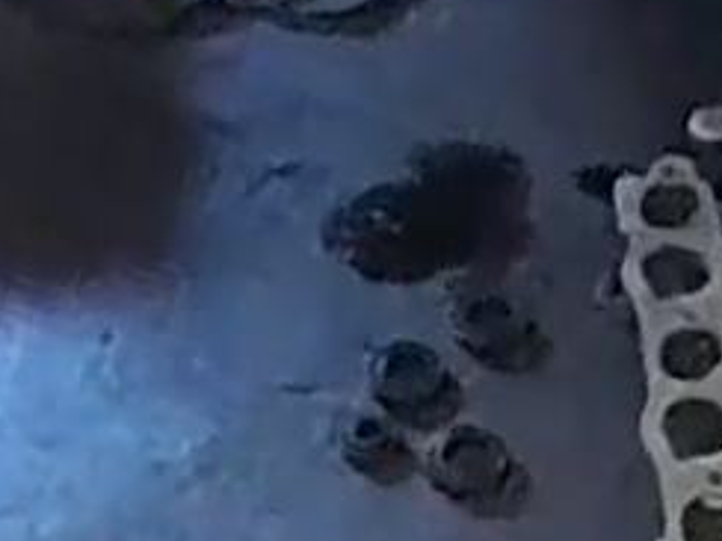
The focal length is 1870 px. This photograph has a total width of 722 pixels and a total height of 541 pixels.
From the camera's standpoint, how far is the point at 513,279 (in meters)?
1.043

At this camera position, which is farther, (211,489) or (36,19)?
(36,19)

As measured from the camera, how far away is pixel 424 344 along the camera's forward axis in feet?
3.360

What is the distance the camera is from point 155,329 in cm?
105.2

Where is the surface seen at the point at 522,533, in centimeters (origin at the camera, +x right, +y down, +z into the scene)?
(8.0, 13.1, 92.5)

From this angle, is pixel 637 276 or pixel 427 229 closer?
pixel 637 276

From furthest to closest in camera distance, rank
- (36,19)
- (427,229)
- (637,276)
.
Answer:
(36,19) > (427,229) > (637,276)

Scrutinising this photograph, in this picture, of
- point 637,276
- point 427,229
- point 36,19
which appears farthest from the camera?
point 36,19

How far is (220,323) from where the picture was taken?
3.450 ft

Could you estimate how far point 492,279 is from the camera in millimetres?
1048

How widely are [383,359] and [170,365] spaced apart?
0.119 m

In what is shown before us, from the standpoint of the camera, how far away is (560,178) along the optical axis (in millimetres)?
1092

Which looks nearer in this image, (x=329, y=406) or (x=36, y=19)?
(x=329, y=406)

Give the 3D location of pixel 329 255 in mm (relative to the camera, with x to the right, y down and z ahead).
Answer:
(-18, -8, 1079)

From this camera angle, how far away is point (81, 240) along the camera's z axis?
1105 mm

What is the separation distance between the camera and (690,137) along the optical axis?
107.7 cm

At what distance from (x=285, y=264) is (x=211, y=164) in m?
0.100

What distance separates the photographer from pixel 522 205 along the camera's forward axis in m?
1.082

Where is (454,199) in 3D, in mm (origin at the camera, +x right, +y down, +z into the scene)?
(54, -41, 1095)

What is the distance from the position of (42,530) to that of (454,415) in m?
0.223

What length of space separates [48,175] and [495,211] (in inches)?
10.92

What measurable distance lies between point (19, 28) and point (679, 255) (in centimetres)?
50.9

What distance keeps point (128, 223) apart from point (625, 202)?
0.303 m
